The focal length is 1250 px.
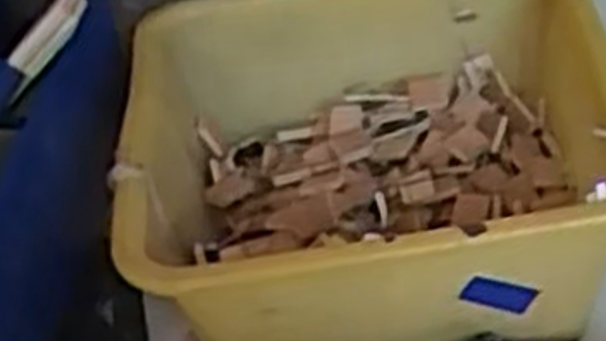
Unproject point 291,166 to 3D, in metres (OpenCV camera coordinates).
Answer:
(-0.006, -0.002, 0.756)

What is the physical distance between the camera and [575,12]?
2.430 ft

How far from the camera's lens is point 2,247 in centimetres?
68.5

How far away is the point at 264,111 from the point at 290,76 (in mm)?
36

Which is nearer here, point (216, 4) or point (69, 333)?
point (69, 333)

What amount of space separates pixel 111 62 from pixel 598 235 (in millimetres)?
325

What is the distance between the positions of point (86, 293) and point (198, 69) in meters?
0.171

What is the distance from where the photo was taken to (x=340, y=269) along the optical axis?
0.584 meters

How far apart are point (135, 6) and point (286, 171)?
0.158m

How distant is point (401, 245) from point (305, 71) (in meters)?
0.254

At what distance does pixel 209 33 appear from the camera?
77.5 cm

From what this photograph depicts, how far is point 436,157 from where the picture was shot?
0.738 m

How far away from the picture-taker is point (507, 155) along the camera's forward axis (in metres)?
0.743

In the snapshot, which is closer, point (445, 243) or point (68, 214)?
point (445, 243)

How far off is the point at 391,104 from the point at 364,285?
8.33 inches

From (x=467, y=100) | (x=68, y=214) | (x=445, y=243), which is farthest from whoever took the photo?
(x=467, y=100)

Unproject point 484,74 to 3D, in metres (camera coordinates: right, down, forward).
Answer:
(0.114, -0.060, 0.782)

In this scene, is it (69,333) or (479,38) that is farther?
(479,38)

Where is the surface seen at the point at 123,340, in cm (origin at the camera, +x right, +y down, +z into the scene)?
(-9.8, 9.3, 69.3)

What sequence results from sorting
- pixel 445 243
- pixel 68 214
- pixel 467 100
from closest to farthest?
pixel 445 243 → pixel 68 214 → pixel 467 100

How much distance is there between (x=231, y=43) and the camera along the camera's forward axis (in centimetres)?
78.4

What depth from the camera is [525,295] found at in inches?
24.72

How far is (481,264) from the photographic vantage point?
595 mm
